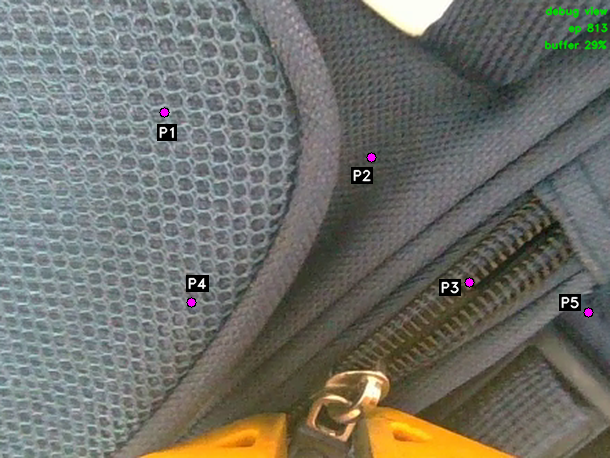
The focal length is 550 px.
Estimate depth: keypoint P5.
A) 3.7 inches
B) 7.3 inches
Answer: A
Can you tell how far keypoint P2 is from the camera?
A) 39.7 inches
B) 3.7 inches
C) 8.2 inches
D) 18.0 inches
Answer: B
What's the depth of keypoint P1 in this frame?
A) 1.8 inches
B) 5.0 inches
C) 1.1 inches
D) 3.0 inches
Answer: D
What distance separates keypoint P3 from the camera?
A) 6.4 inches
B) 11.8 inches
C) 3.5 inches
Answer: C
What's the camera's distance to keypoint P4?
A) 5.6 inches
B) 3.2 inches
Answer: B
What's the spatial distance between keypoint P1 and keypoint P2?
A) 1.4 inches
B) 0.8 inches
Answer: A
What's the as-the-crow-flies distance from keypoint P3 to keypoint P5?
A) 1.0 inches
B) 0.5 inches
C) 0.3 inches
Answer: A
